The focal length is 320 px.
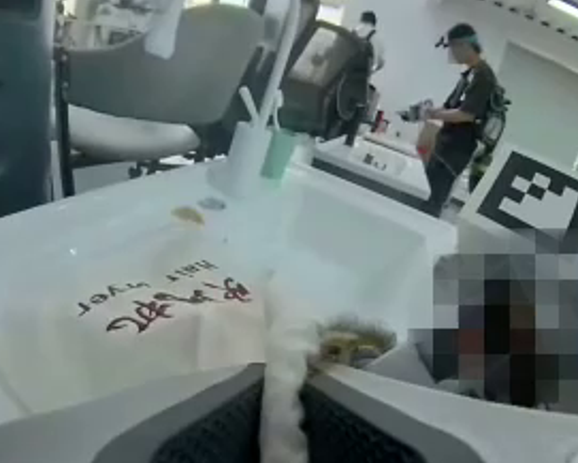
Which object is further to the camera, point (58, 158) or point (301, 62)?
point (301, 62)

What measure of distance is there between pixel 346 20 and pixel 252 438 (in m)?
5.29

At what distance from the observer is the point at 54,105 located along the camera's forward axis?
22.15 inches

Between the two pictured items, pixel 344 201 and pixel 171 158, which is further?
pixel 171 158

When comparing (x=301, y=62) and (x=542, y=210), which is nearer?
(x=542, y=210)

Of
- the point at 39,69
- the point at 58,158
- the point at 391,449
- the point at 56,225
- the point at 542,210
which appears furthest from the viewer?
the point at 58,158

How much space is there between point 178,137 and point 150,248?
1.935 ft

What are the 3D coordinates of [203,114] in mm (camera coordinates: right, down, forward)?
(-202, -276, 714)

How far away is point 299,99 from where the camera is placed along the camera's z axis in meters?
1.69

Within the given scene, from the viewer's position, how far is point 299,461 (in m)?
0.10

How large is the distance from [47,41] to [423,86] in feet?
15.65

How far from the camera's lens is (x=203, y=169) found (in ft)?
1.63

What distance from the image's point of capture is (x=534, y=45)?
3.54 m

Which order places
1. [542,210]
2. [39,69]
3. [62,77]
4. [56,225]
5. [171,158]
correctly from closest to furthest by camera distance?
[542,210] → [56,225] → [39,69] → [62,77] → [171,158]

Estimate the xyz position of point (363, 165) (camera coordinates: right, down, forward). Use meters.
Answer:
(0.268, -0.234, 1.123)

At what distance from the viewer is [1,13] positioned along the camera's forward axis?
0.22 m

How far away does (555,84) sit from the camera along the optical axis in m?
3.66

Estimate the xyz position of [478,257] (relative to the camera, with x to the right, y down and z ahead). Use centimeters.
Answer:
(9.2, 1.4, 14.6)

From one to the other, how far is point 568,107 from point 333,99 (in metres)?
4.45

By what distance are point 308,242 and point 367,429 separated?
43.8 cm

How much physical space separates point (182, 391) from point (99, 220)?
0.889 feet

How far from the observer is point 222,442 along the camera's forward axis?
0.271ft

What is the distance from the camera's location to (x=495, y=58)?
376.4 centimetres
